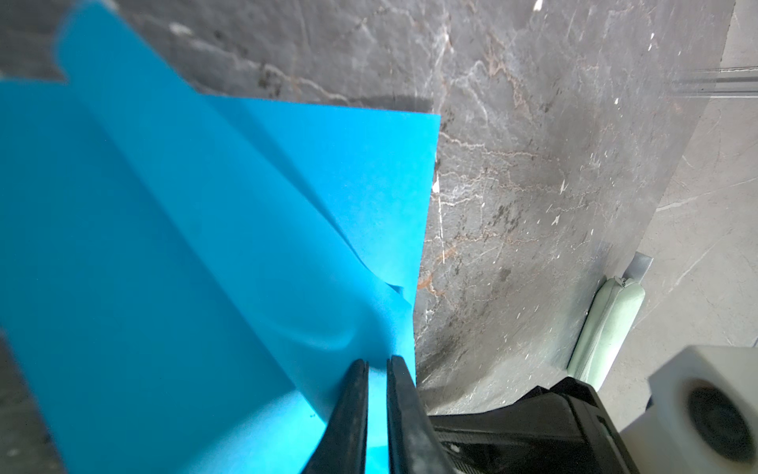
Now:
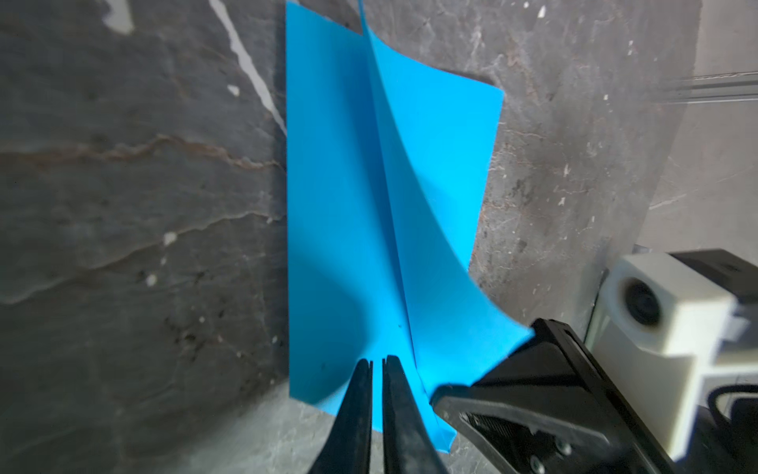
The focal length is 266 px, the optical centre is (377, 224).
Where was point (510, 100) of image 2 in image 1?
[491, 116]
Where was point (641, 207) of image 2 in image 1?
[647, 211]
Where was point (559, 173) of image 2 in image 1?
[554, 191]
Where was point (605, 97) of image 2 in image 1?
[616, 101]
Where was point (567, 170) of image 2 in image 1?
[564, 186]
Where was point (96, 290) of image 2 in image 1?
out of view
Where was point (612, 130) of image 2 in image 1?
[622, 137]
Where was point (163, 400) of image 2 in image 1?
out of view
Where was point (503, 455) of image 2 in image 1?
out of view
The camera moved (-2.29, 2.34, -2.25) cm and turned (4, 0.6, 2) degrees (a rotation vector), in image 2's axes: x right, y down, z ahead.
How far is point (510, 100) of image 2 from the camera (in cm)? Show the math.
In image 1: (491, 116)
Lens distortion: small, but non-square pixels can throw off triangulation
Depth by eye ≈ 13.2 cm
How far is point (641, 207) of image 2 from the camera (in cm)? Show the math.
In image 1: (647, 211)
Lens distortion: small
With the camera's turn undone = (647, 211) rotated by (-4, -0.6, -2) degrees = (641, 220)
Shift in y = 220 - 207 = 13 px
Pixels from centre = 220 - 224 = -4 px
Depth = (focal length × move down - pixels from centre × move ahead) / shift = (266 × 2.34 - (-4) × (-2.25)) / 13 = (622.44 - 9) / 13 = 613.44 / 13 = 47.2 cm
